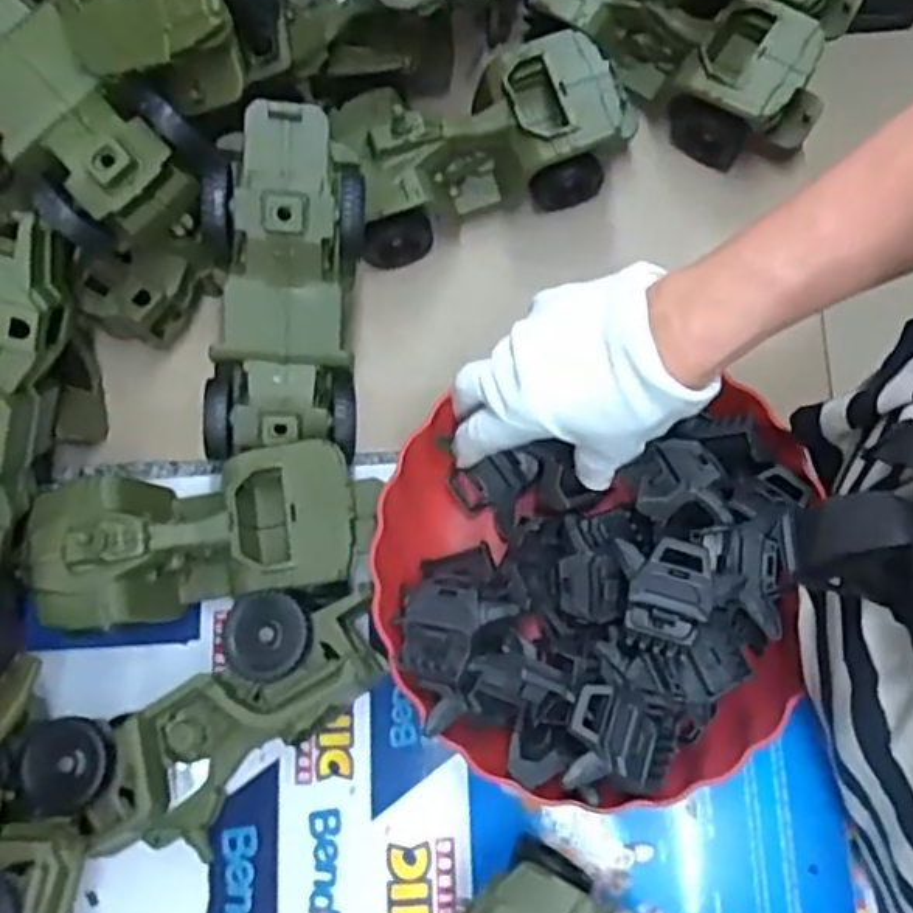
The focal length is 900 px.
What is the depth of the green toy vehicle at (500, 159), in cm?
54.2
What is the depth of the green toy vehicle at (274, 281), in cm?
48.3
